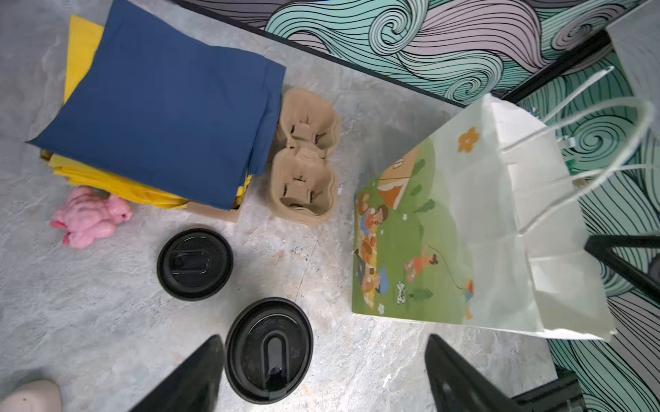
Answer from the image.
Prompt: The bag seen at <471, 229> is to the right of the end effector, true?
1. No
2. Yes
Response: 2

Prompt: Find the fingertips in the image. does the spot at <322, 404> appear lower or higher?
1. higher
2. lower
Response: 2

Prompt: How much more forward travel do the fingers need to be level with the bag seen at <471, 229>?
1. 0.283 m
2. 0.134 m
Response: 2

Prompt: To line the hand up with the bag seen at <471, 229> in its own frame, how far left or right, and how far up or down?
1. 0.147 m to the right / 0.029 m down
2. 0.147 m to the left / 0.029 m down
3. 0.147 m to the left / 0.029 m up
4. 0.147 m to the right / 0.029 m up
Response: 1

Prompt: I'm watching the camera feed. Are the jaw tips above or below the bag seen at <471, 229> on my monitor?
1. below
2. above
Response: 1

